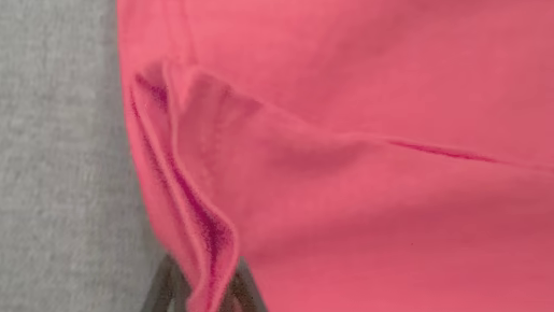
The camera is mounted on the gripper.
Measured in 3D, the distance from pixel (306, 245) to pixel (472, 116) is 7.4 centimeters.
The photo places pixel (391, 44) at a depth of 16.7 centimeters.
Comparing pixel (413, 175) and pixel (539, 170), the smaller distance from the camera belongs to pixel (413, 175).
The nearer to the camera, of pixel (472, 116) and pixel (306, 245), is pixel (306, 245).
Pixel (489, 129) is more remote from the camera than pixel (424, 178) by 2.7 centimeters.
